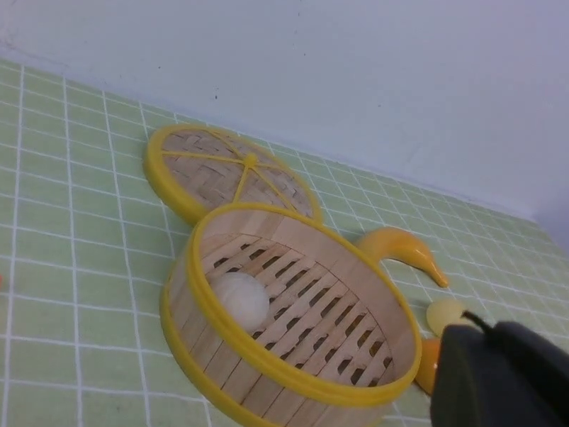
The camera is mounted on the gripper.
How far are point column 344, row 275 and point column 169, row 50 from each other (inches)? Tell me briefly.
Close to 14.4 in.
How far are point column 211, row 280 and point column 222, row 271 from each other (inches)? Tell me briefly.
Close to 1.0 in.
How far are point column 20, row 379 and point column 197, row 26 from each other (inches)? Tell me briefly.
Close to 20.0 in.
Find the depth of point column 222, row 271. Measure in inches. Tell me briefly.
Around 22.7 in.
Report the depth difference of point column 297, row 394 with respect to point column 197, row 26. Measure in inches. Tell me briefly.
Something like -12.7 in.
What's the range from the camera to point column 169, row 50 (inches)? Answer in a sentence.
That's 31.2 in.
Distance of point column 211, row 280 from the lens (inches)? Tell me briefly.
Looks like 21.8 in.
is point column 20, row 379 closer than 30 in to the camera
Yep
